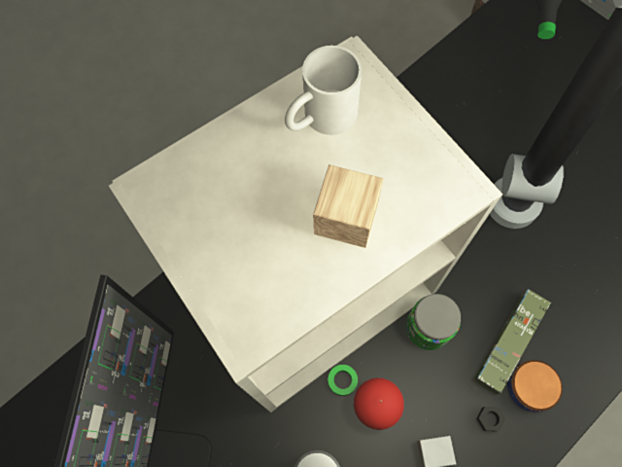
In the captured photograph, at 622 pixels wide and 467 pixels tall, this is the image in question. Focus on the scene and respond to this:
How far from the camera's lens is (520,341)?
101.9 centimetres

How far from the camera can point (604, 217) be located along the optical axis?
1.14 meters

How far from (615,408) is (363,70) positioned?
1.43 metres

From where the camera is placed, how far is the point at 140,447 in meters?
0.87

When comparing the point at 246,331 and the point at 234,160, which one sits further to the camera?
the point at 234,160

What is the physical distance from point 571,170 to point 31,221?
1.64m

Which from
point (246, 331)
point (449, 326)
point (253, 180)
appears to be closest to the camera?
point (246, 331)

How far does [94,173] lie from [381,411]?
4.718 ft

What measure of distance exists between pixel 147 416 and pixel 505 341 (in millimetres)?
609

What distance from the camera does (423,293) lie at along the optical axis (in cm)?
107.6

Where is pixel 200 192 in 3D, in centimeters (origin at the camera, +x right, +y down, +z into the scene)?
(-13.1, -4.9, 69.4)

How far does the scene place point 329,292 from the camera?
64.7 centimetres

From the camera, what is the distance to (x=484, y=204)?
681 millimetres

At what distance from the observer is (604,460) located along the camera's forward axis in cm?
164.2

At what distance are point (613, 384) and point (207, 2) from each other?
75.48 inches

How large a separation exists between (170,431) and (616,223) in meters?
0.91

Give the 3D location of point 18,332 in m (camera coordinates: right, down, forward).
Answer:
(-0.900, 0.304, 1.806)

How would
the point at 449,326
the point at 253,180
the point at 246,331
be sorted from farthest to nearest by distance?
the point at 449,326, the point at 253,180, the point at 246,331

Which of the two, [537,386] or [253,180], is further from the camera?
[537,386]

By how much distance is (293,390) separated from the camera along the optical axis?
3.344 feet

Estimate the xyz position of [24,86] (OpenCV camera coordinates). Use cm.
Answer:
(-103.9, -53.5, 212.9)

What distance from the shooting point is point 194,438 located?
3.273 ft
